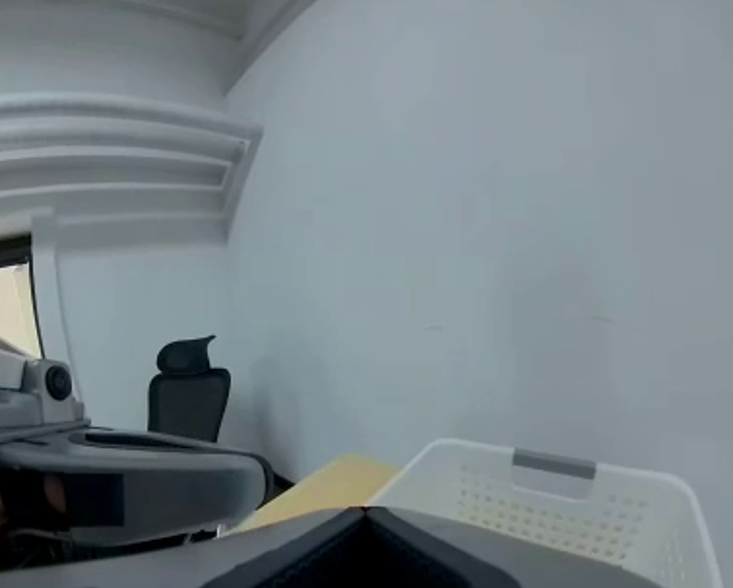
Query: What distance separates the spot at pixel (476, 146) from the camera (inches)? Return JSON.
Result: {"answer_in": 29.6}
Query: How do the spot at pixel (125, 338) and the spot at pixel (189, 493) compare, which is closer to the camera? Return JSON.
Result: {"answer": "spot at pixel (189, 493)"}
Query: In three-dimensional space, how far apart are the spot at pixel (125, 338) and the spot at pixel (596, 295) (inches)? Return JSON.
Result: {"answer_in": 72.1}
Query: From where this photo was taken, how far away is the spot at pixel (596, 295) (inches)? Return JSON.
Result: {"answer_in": 22.8}
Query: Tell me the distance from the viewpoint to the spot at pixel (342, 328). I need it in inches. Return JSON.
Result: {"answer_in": 43.4}
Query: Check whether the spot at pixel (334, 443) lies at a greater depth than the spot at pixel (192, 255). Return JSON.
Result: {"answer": false}
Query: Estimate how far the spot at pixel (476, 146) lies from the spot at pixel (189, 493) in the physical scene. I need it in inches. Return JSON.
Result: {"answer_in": 35.1}
